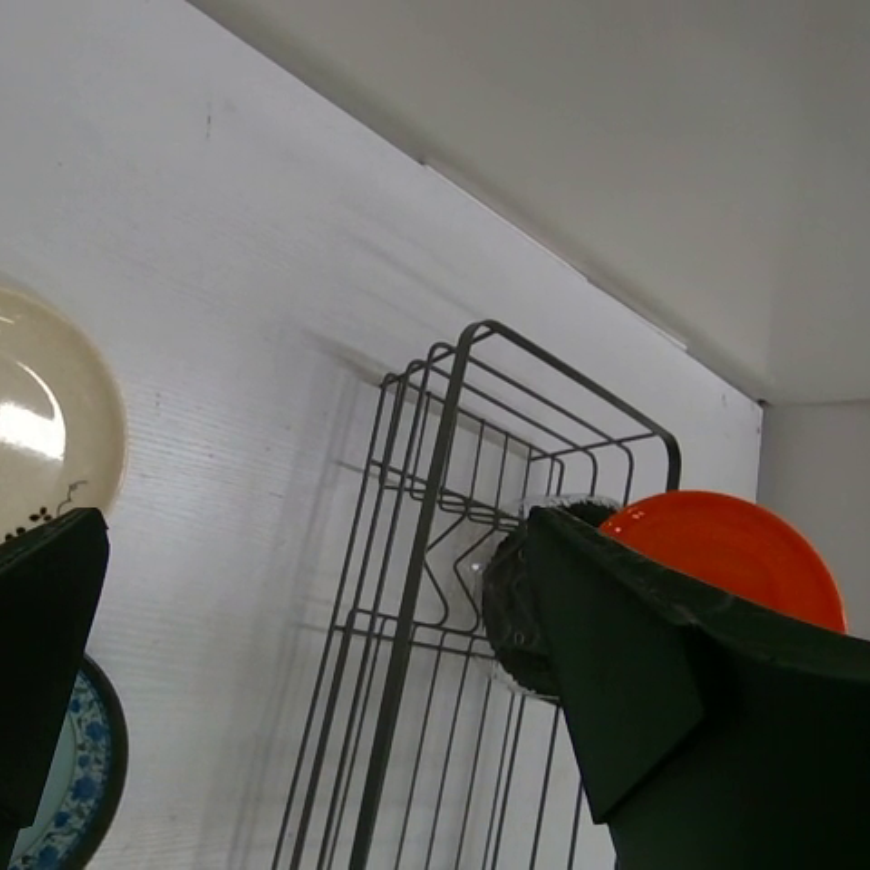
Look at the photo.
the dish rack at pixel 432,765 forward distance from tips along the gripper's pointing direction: 63mm
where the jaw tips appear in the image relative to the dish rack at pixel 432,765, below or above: Above
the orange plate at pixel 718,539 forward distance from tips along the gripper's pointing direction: 142mm
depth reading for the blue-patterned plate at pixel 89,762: 365mm
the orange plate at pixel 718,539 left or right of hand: Right
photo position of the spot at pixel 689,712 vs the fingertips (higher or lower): Lower
